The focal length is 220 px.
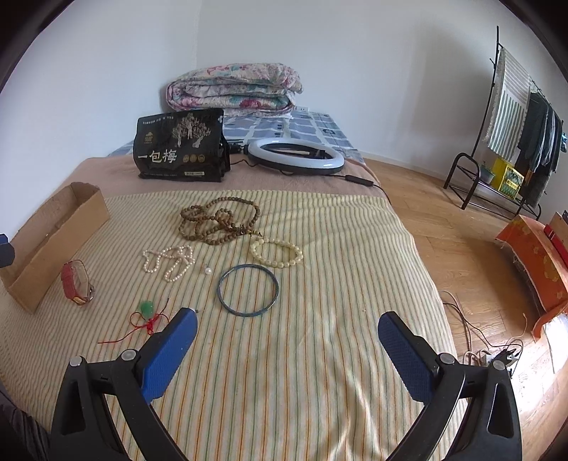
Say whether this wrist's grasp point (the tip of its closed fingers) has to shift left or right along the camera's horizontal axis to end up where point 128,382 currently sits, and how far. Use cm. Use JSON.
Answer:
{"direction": "left", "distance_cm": 5.3}

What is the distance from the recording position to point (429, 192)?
133.3 centimetres

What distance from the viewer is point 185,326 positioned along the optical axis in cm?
9.2

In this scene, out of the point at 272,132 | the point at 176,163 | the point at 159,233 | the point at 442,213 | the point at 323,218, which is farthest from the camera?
the point at 442,213

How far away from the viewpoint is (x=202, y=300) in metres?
0.227

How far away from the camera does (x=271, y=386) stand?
16.7 centimetres

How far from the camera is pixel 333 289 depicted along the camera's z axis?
0.837ft

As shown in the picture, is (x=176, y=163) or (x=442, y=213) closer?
(x=176, y=163)

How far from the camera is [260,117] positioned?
102.1 cm

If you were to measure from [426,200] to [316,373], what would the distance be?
1463mm

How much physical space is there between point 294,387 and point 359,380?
6.4 cm

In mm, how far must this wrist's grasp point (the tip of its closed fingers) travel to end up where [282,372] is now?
94

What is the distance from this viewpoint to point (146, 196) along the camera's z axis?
36.2cm

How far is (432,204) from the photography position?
3.926 feet

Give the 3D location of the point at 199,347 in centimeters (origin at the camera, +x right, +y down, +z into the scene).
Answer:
(-8.5, 10.0, 18.7)

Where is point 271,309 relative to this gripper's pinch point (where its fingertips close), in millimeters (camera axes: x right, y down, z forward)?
(-16, 31, 100)

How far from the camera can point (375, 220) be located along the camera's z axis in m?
0.364

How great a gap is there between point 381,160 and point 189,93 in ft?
5.029

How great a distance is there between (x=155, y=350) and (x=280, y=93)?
46.76 inches

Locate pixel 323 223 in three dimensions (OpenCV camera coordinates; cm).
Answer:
(5.9, -3.6, 34.0)

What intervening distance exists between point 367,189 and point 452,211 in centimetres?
121.3

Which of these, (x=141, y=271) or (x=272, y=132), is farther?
(x=272, y=132)

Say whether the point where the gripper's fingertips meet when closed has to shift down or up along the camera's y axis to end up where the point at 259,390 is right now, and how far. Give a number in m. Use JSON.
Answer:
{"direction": "down", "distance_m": 0.092}

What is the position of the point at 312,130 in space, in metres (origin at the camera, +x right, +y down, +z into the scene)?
(0.125, -0.539, 0.908)

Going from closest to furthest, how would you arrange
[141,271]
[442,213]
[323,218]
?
[141,271] < [323,218] < [442,213]

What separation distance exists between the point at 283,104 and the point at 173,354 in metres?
1.206
